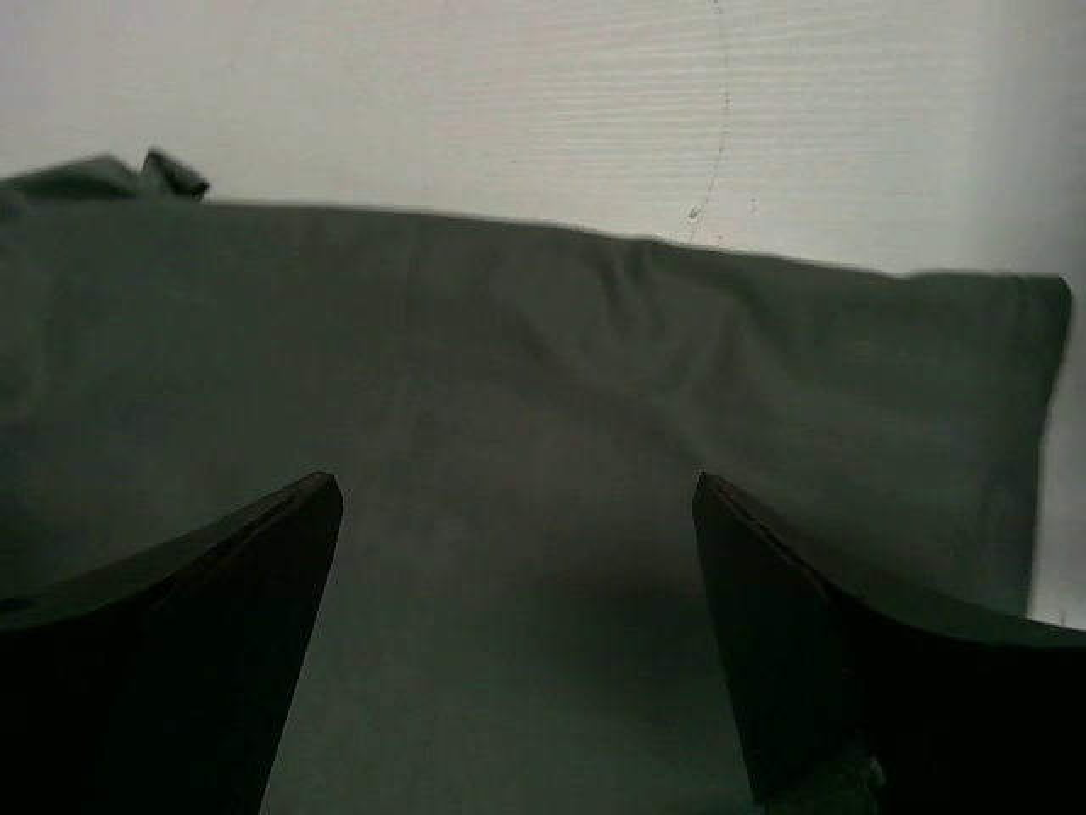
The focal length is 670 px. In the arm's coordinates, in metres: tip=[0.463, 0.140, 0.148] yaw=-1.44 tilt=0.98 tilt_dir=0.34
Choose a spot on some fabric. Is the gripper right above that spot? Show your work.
Fabric: at (518, 394)
Where the gripper would land: (616, 478)
Gap right in the image ≈ -0.042 m
Gap up in the image ≈ 0.034 m
Image right, in the arm's axes = (cos(yaw), sin(yaw)) = (cos(-1.44), sin(-1.44)) = (0.130, -0.991)
Image up, in the arm's axes = (-sin(yaw), cos(yaw)) = (0.991, 0.130)
Move = gap right · image right + gap up · image up = -0.042 · (0.130, -0.991) + 0.034 · (0.991, 0.130) = (0.028, 0.046) m
New position = tip + move = (0.463, 0.140) + (0.028, 0.046) = (0.491, 0.186) m
Distance to move = √(0.028² + 0.046²) = 0.054 m
Lined up (within 0.02 m)? 0.054 ≥ 0.02, so no
